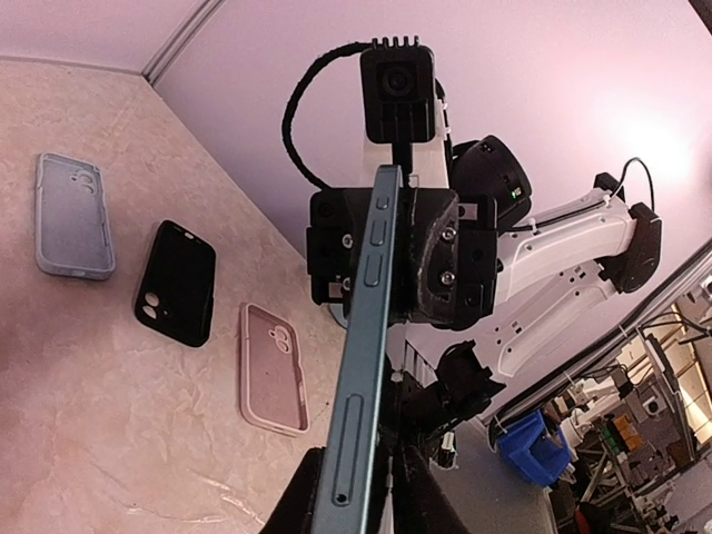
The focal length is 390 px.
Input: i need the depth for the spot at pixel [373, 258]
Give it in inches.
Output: about 4 in
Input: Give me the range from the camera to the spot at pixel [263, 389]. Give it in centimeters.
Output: about 37 cm
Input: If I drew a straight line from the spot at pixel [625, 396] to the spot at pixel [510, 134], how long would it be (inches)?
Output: about 24 in
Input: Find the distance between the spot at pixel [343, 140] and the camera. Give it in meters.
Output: about 0.66 m
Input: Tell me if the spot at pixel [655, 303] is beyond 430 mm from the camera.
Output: yes
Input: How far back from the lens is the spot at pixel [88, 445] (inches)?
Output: about 8 in
